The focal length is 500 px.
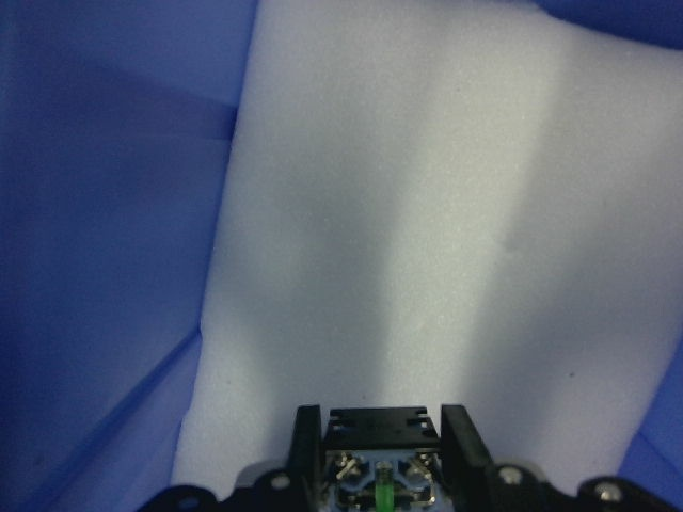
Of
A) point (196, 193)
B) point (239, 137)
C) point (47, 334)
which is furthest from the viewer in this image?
point (239, 137)

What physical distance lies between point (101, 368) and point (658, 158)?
7.25 inches

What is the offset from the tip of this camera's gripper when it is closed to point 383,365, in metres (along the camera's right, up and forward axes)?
(0.004, 0.016, 0.030)

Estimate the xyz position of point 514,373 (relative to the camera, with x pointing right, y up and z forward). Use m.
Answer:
(0.065, -0.045, 0.189)

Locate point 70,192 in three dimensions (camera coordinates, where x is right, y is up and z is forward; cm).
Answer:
(-4.8, 1.1, 8.8)

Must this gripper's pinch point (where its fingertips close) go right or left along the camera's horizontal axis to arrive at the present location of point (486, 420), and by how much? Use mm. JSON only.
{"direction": "right", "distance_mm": 44}

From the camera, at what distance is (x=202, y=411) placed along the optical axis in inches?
7.70

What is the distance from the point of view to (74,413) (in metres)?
0.108

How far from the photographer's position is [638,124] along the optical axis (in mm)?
168

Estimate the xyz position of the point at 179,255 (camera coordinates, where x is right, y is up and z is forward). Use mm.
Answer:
(-50, 0, 150)

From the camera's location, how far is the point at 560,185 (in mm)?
174

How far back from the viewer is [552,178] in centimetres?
17.4

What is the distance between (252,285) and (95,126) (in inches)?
3.99

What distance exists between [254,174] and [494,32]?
0.094m

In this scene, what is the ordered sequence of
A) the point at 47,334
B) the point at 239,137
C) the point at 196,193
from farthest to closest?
the point at 239,137, the point at 196,193, the point at 47,334

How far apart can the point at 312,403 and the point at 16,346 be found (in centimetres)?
12.7

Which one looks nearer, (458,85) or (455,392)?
(458,85)

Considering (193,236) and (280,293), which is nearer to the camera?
(193,236)

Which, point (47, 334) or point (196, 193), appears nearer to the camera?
point (47, 334)

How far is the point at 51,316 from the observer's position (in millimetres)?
91

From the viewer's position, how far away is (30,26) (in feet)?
0.224

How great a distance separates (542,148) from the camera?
172mm

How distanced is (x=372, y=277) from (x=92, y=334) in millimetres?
100

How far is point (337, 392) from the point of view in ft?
0.633

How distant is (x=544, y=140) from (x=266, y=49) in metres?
0.100

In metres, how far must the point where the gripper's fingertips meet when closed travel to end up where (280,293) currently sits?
0.062

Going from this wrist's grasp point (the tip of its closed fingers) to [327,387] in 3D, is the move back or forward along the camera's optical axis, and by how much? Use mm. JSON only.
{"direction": "forward", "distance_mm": 33}
